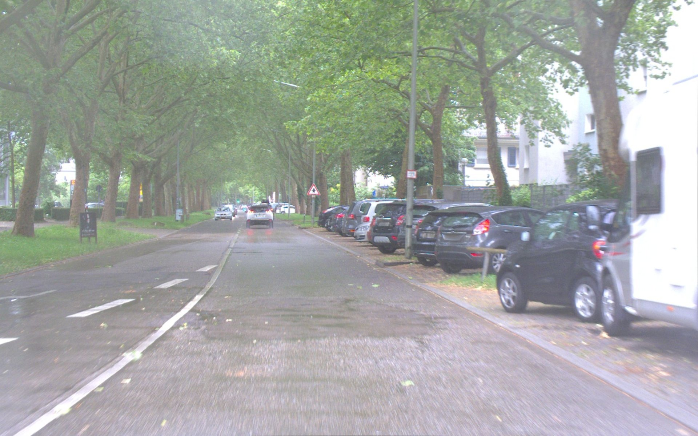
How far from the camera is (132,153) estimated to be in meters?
76.9

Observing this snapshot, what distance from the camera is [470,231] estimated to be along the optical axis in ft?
85.4

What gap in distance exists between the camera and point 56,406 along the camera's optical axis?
32.1ft

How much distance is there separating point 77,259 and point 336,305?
18.4 metres

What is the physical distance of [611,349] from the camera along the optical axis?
13.4 metres

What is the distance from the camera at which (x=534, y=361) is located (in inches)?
493

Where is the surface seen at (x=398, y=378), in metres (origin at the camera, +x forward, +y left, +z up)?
(11.31, -0.48, -1.49)

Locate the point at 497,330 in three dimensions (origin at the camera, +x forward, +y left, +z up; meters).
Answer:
(15.47, -1.88, -1.44)

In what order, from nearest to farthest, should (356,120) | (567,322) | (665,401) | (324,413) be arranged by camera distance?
(324,413) → (665,401) → (567,322) → (356,120)

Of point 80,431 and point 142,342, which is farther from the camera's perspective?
point 142,342

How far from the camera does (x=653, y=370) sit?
11650 millimetres

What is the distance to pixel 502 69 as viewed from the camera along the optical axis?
42.1 meters

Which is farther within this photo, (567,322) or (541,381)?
(567,322)

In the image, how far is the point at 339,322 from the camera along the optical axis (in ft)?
52.9

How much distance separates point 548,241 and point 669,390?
6693mm

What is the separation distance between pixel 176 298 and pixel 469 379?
34.4 feet

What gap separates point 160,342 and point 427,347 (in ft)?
10.00

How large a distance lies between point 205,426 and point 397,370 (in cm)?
338

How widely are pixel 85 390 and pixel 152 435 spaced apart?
2.27m

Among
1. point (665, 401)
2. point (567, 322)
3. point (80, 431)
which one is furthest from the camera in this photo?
point (567, 322)

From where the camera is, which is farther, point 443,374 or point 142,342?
point 142,342

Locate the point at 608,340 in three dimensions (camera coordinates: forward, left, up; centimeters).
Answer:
(1427, -300, -145)

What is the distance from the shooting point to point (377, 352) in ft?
43.3
